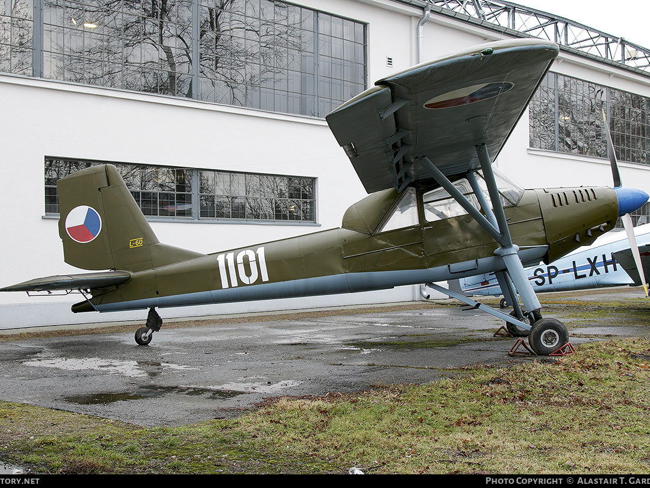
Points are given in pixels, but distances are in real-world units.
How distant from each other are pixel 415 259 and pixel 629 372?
3459mm

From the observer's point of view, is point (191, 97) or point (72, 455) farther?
point (191, 97)

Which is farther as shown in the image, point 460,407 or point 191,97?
point 191,97

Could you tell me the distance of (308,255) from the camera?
28.9ft

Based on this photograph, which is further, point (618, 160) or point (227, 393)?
point (618, 160)

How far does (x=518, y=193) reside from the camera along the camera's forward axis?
8395 mm

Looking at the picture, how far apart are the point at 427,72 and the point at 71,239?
294 inches

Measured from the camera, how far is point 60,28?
1450 centimetres

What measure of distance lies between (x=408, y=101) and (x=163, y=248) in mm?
5686

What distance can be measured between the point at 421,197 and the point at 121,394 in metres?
5.26

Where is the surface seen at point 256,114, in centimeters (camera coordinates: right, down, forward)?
(-234, -442, 1763)

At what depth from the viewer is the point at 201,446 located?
12.6 feet

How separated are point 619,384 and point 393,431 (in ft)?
8.81

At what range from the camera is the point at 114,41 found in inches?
602

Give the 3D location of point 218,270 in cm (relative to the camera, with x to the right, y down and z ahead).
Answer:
(-188, 47, 910)

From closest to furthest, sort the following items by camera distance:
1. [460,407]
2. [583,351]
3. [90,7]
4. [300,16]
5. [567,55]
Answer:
[460,407] < [583,351] < [90,7] < [300,16] < [567,55]

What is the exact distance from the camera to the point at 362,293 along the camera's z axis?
19.8m

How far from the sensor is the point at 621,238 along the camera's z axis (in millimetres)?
15047

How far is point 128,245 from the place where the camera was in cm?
959

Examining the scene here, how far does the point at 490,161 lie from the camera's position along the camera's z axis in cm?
769

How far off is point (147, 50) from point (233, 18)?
3187mm

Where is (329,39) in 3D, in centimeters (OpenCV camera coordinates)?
(18, -770, 1952)

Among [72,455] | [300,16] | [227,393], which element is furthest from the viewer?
[300,16]
